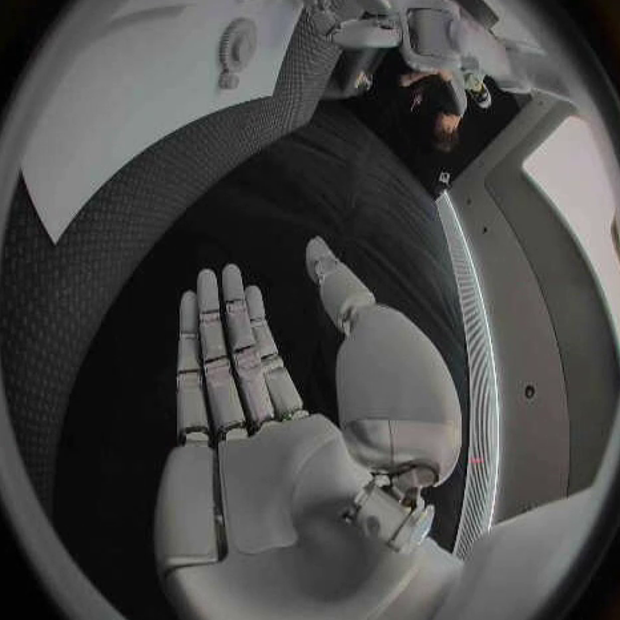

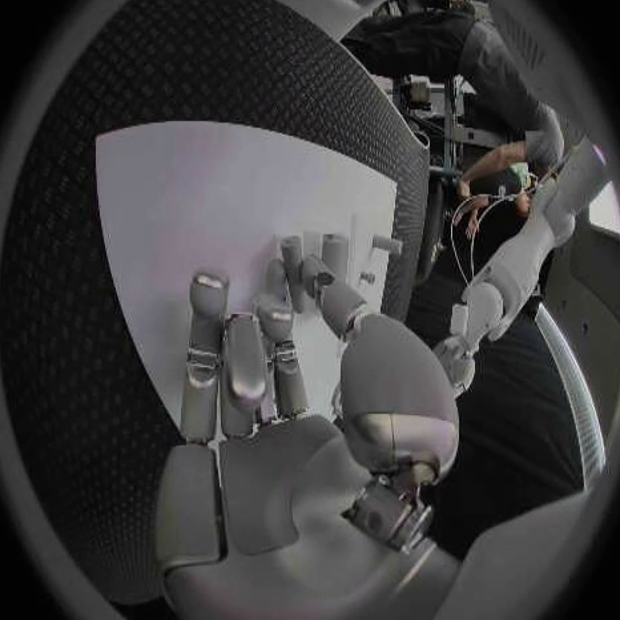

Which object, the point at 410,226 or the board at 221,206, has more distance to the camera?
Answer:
the point at 410,226
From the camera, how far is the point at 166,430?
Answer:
around 10.2 centimeters
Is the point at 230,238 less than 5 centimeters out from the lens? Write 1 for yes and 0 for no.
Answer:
0
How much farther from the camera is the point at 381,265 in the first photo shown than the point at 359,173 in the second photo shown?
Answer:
73.9 centimeters
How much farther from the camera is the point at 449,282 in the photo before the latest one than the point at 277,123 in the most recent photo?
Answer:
134.7 centimeters
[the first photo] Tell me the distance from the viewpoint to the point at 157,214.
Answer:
around 17.0 centimeters
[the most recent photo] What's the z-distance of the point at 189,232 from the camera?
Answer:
around 8.7 centimeters
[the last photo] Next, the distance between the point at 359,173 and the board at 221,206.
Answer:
around 16.9 centimeters
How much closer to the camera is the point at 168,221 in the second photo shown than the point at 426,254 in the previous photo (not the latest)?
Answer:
126.0 centimeters
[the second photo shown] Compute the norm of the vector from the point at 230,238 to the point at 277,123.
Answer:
around 8.0 centimeters
